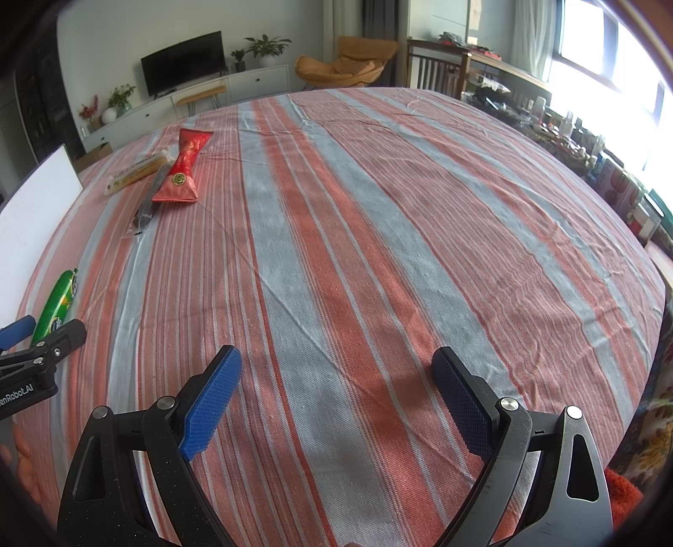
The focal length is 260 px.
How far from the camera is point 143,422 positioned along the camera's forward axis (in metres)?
0.05

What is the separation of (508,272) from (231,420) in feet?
0.62

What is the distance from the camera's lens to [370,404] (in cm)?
10.5

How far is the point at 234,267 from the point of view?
15.5 cm

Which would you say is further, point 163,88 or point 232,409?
point 163,88

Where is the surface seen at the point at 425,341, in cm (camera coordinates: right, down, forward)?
(4.7, 3.2, 12.3)

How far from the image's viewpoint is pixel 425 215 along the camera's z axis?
0.18m

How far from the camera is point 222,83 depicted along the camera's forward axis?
1.86m

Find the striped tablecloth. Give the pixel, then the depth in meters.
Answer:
(379,232), 0.173 meters

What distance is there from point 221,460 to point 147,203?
21.8 centimetres

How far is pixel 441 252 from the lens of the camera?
0.16 metres

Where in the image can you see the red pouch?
(181, 173)

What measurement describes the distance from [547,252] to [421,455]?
18.7 centimetres

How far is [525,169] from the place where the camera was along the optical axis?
256 mm

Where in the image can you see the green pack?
(57,301)

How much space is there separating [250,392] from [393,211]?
154 millimetres

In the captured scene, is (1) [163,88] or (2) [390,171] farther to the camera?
(1) [163,88]

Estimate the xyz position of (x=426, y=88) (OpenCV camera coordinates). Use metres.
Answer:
(0.798, -1.618, 1.667)

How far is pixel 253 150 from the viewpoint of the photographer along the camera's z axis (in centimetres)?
26.3
